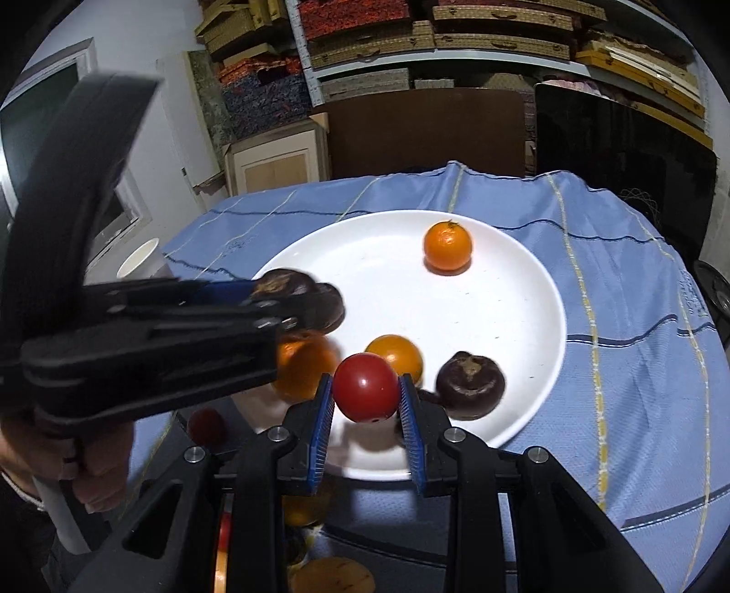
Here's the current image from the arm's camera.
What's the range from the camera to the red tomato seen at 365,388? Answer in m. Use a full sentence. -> The camera sees the red tomato seen at 365,388 at a depth of 0.103 m.
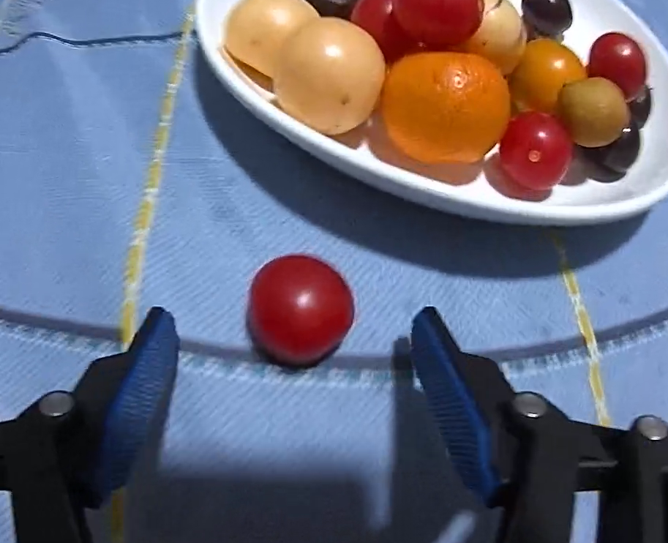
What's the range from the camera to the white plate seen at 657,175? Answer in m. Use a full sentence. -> The camera sees the white plate seen at 657,175 at a depth of 0.145 m.
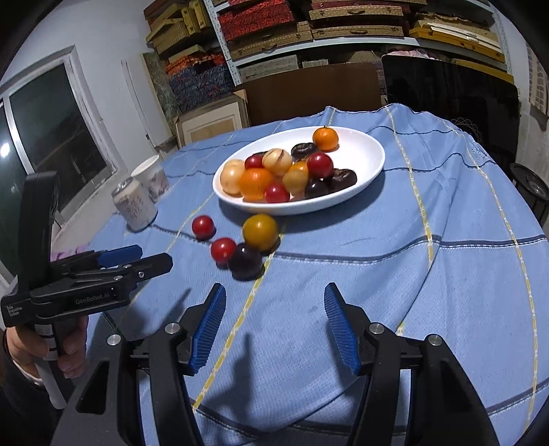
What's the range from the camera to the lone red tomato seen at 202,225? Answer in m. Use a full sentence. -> The camera sees the lone red tomato seen at 202,225 at a depth of 0.249 m.
